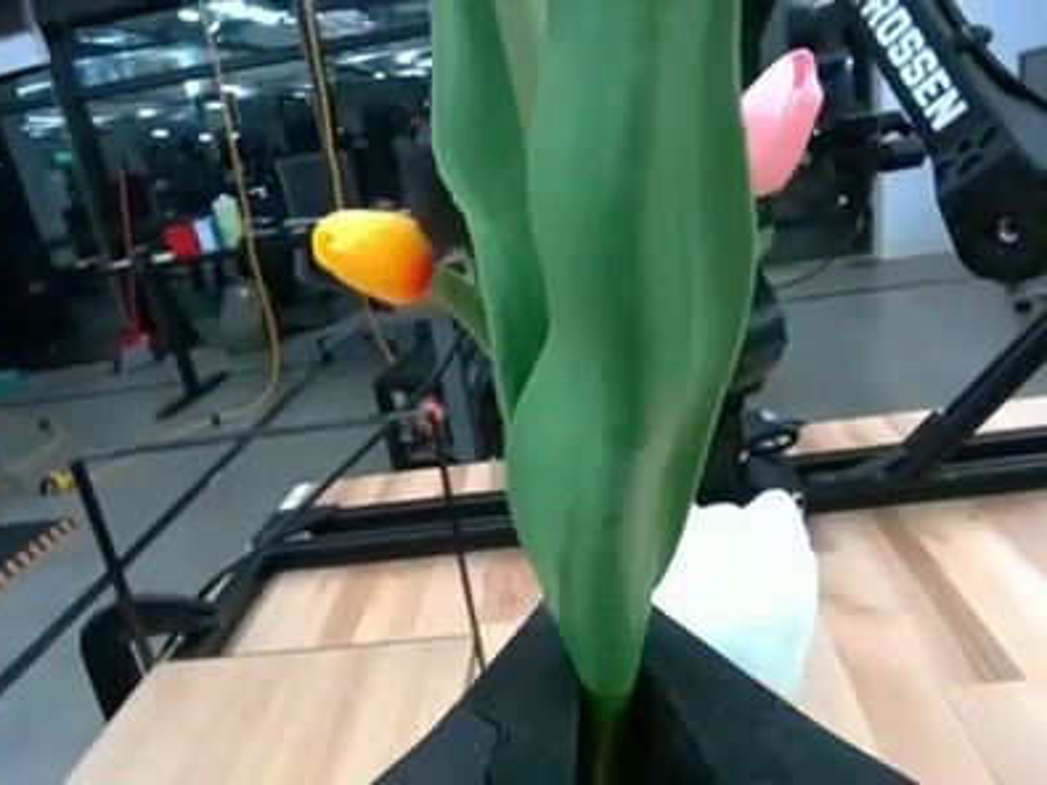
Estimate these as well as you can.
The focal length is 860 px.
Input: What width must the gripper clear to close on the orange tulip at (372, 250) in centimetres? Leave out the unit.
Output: 4.2
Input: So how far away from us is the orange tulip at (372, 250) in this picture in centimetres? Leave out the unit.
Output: 29.9
